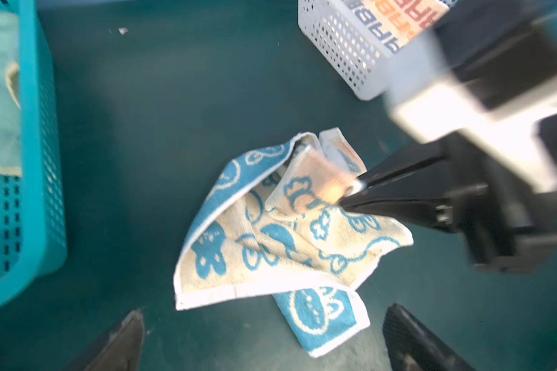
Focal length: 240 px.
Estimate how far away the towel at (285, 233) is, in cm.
28.2
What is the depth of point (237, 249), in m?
0.27
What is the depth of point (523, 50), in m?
0.07
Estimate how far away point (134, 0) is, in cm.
38.8
